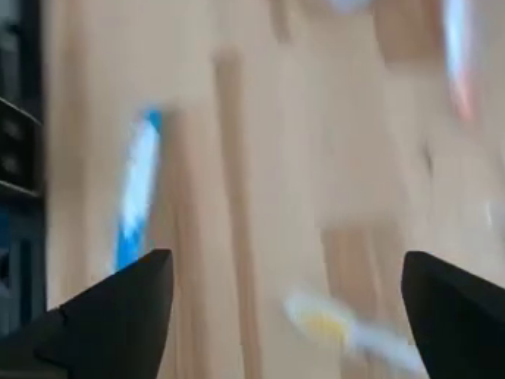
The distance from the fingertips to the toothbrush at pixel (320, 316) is 120 mm.
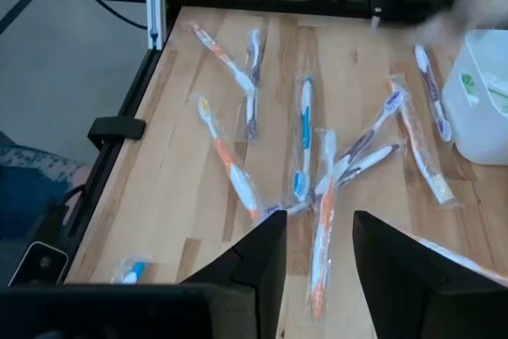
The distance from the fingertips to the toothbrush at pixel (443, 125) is 316 mm.
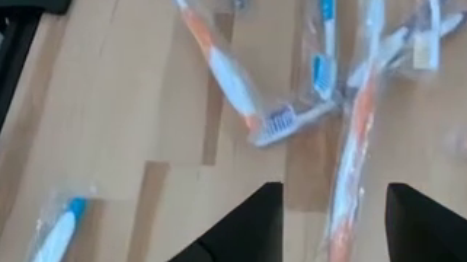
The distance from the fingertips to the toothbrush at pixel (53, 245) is 219 mm.
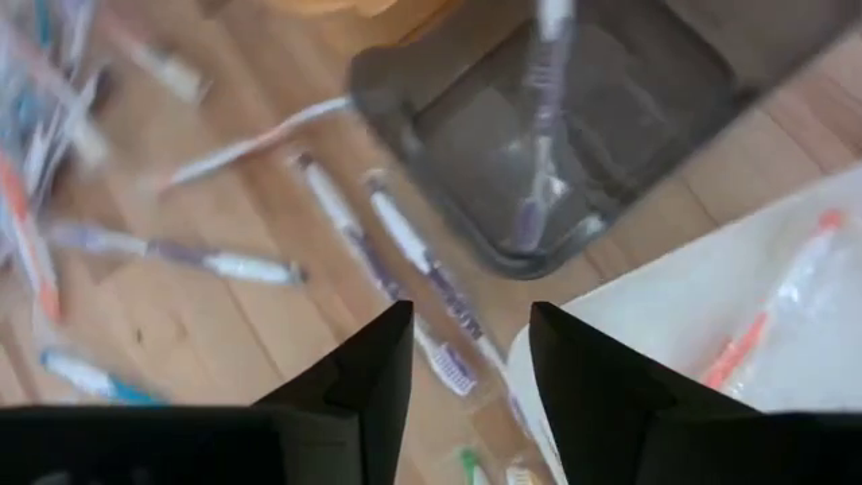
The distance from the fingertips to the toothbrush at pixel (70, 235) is 348 mm.
